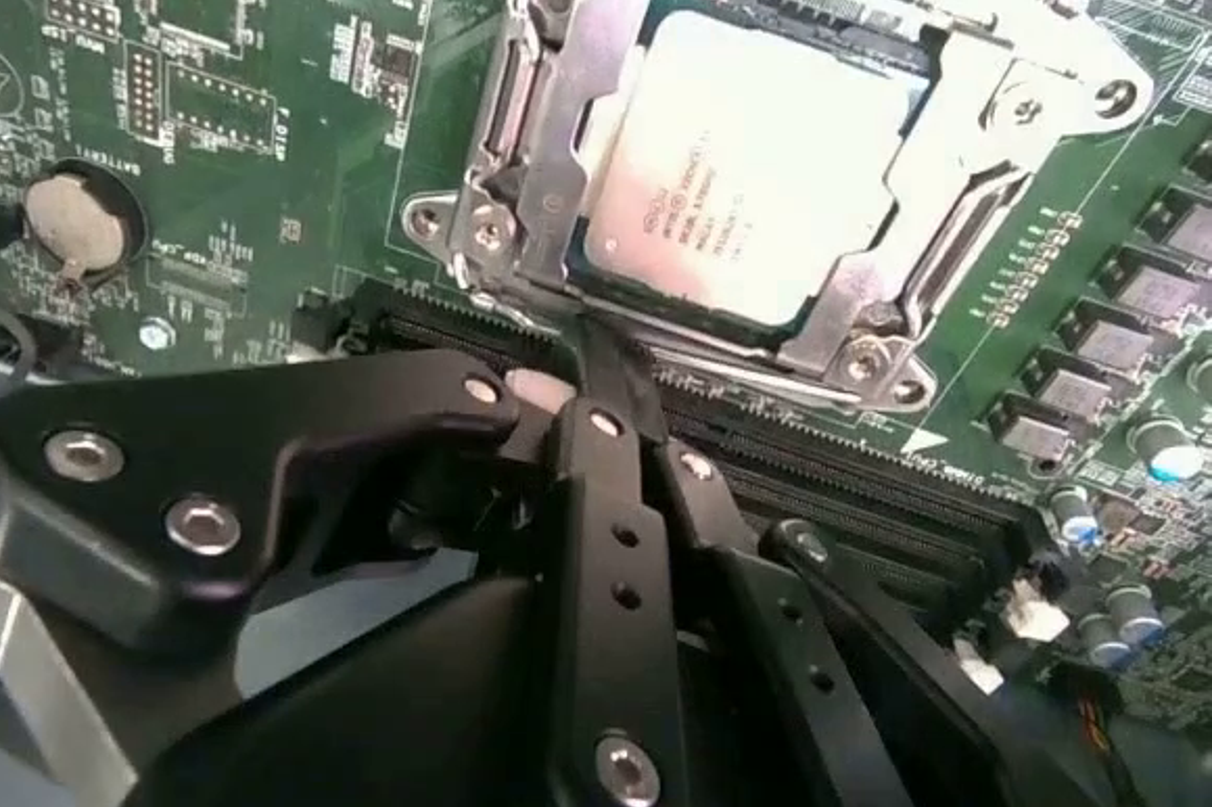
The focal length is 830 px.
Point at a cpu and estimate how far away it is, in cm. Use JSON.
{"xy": [761, 172], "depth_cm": 12.9}
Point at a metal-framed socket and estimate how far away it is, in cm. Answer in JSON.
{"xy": [521, 143], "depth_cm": 13.5}
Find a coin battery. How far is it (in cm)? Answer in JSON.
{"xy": [82, 224], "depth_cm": 16.0}
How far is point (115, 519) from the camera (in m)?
0.068
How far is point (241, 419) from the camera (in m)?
0.086
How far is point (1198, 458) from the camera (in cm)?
14.3
